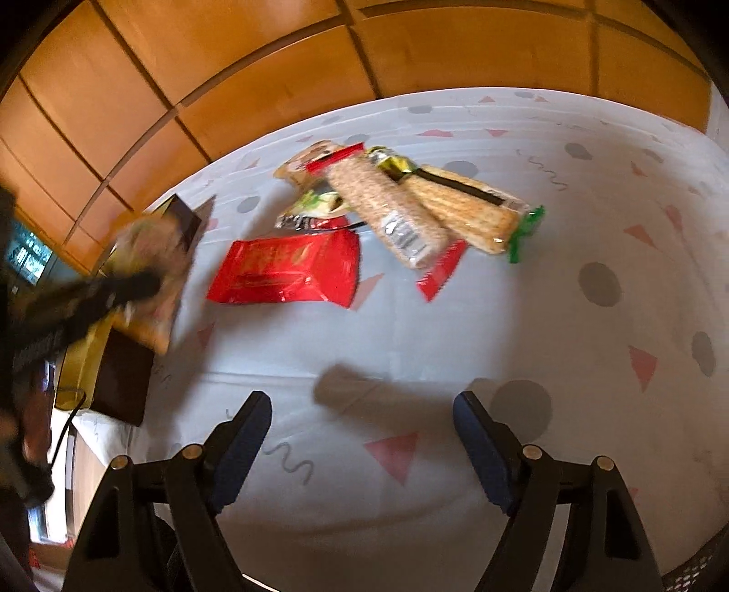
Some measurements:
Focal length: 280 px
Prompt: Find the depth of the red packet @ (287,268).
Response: In camera coordinates, the red packet @ (287,268) has a depth of 6.7 in.

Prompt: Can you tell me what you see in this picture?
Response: Several wrapped snacks lie on a pale tablecloth patterned with triangles, dots and squiggles, while another dark gripper at the left holds a blurry packet near a box, with brown panels behind.

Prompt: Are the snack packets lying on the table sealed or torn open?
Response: The packets on the table look sealed.

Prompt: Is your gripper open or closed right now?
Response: It's open.

